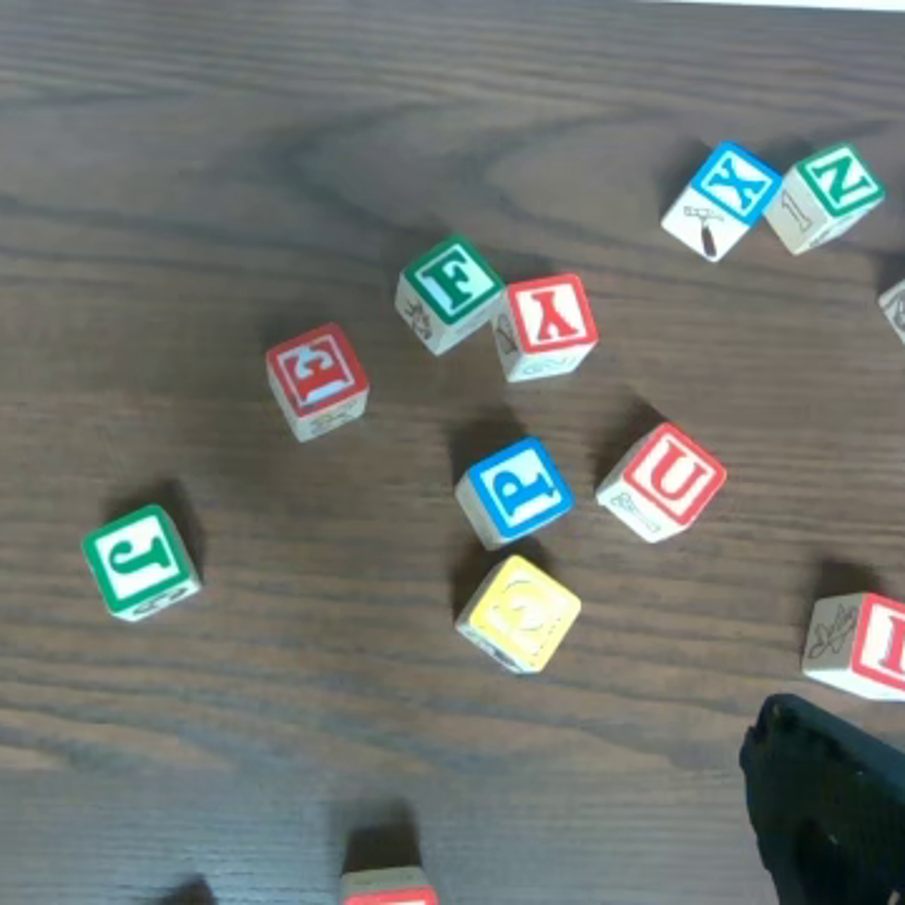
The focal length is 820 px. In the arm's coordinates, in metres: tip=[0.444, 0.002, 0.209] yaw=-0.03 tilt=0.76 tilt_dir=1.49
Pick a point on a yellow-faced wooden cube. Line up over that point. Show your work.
Yellow-faced wooden cube: at (521, 612)
Going straight down, the gripper lands at: (307, 719)
Gap right in the picture ≈ 0.072 m
Gap up in the picture ≈ 0.037 m
Picture right, in the arm's axes = (cos(yaw), sin(yaw)) = (cos(-0.03), sin(-0.03)) = (1.000, -0.030)
Picture up, in the arm's axes = (-sin(yaw), cos(yaw)) = (0.030, 1.000)
Move = gap right × picture right + gap up × picture up = 0.072 × (1.000, -0.030) + 0.037 × (0.030, 1.000) = (0.073, 0.035) m
Goal = tip + move = (0.444, 0.002) + (0.073, 0.035) = (0.517, 0.037) m
Distance to move = √(0.073² + 0.035²) = 0.081 m
Lined up to begin with (within 0.02 m)? 0.081 ≥ 0.02, so no
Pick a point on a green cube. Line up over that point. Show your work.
Green cube: at (134, 551)
Going straight down, the gripper lands at: (307, 719)
Gap right in the picture ≈ -0.062 m
Gap up in the picture ≈ 0.055 m
Picture right, in the arm's axes = (cos(yaw), sin(yaw)) = (cos(-0.03), sin(-0.03)) = (1.000, -0.030)
Picture up, in the arm's axes = (-sin(yaw), cos(yaw)) = (0.030, 1.000)
Move = gap right × picture right + gap up × picture up = -0.062 × (1.000, -0.030) + 0.055 × (0.030, 1.000) = (-0.060, 0.057) m
Goal = tip + move = (0.444, 0.002) + (-0.060, 0.057) = (0.384, 0.059) m
Distance to move = √((-0.060)² + 0.057²) = 0.083 m
Lined up to begin with (within 0.02 m)? 0.083 ≥ 0.02, so no
